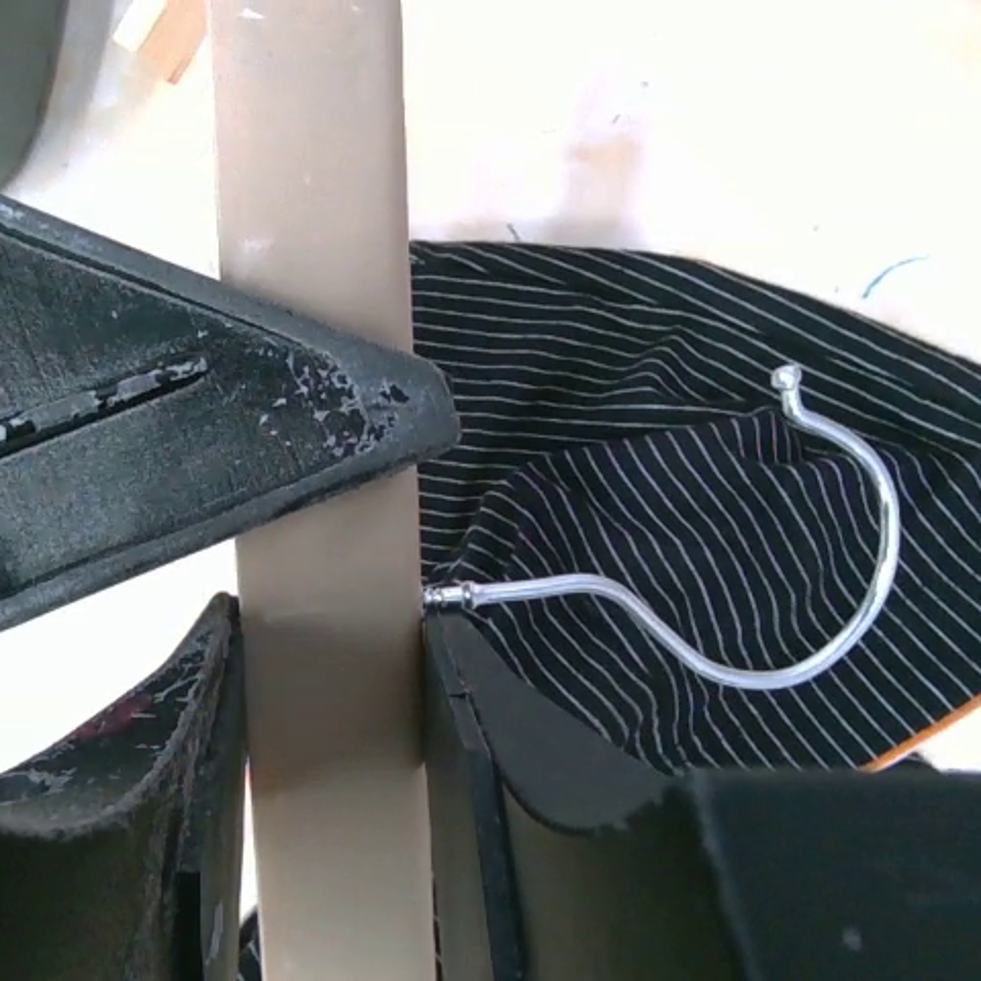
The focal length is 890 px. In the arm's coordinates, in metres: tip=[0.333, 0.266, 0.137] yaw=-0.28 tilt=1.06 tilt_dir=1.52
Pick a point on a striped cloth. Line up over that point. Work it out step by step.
Striped cloth: at (632, 471)
Where the gripper would land: (353, 618)
Error right in the picture ≈ 0.037 m
Error up in the picture ≈ 0.041 m
Picture right, in the arm's axes = (cos(yaw), sin(yaw)) = (cos(-0.28), sin(-0.28)) = (0.961, -0.276)
Picture up, in the arm's axes = (-sin(yaw), cos(yaw)) = (0.276, 0.961)
Move = error right · picture right + error up · picture up = 0.037 · (0.961, -0.276) + 0.041 · (0.276, 0.961) = (0.047, 0.029) m
Goal = tip + move = (0.333, 0.266) + (0.047, 0.029) = (0.380, 0.295) m
Distance to move = √(0.047² + 0.029²) = 0.055 m
Lined up already (within 0.02 m)? 0.055 ≥ 0.02, so no
